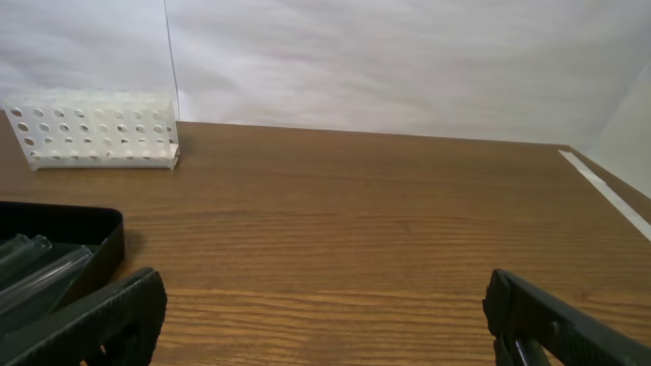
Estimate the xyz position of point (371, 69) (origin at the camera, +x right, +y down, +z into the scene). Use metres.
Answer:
(0.084, -0.206, 0.587)

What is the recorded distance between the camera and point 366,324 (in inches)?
11.47

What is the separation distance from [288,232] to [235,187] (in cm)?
11.6

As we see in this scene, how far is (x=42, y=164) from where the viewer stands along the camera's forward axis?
440mm

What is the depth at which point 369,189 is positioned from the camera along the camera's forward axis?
0.481m

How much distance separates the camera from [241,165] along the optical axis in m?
0.503

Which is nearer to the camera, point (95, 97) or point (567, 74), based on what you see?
point (95, 97)

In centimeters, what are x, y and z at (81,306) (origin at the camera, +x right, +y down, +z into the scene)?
(-5.4, 2.7, 7.3)

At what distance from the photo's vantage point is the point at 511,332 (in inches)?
3.38

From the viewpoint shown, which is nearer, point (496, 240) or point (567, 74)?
point (496, 240)

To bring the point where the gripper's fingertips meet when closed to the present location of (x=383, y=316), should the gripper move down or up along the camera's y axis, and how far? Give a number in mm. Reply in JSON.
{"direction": "down", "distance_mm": 87}

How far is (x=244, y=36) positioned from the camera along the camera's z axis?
541 millimetres

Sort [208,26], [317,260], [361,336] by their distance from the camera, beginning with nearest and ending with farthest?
1. [361,336]
2. [317,260]
3. [208,26]

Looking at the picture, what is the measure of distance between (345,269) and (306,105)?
36.1cm

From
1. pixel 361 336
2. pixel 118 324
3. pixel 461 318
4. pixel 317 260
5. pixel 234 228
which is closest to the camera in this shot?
pixel 118 324

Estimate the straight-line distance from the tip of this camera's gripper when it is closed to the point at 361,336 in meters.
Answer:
0.209

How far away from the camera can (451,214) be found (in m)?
0.449

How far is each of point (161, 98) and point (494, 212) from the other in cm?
48.2

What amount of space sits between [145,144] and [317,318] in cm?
32.4

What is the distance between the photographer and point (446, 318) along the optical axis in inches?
11.98

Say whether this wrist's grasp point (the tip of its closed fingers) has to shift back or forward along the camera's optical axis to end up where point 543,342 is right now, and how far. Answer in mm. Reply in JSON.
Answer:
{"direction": "back", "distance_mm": 27}

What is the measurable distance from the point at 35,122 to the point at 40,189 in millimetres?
86

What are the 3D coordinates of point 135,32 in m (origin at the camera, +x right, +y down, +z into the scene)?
(-0.299, -0.245, 0.525)

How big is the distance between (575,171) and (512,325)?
26.01 inches

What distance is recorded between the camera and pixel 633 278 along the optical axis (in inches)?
14.80

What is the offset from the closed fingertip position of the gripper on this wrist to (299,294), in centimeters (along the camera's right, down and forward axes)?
(-2.3, 7.1, 21.3)

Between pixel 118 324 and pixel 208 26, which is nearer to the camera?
pixel 118 324
